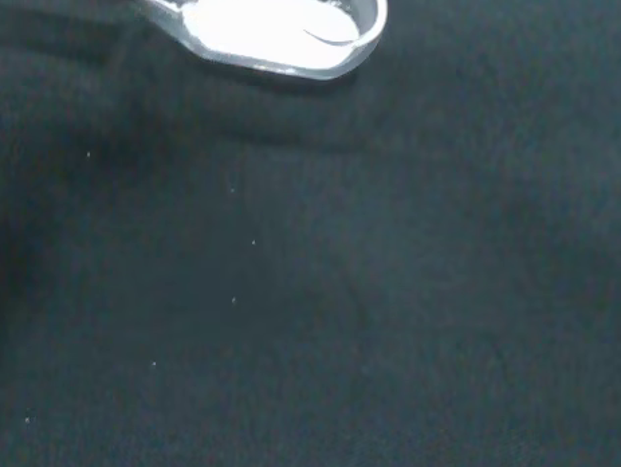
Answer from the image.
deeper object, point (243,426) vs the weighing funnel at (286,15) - the weighing funnel at (286,15)
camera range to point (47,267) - 194 millimetres
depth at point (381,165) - 212 millimetres
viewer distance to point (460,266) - 201 millimetres
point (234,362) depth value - 186 millimetres
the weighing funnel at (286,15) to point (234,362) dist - 95 millimetres
